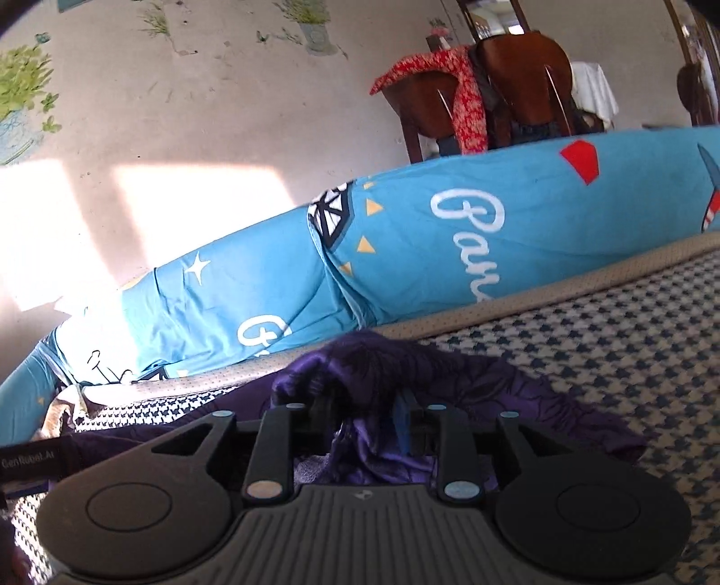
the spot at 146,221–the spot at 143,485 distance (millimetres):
982
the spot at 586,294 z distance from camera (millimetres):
327
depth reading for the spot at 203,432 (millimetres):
77
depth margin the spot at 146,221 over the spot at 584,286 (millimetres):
462
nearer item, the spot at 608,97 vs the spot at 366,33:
spot at 608,97
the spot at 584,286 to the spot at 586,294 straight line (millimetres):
9
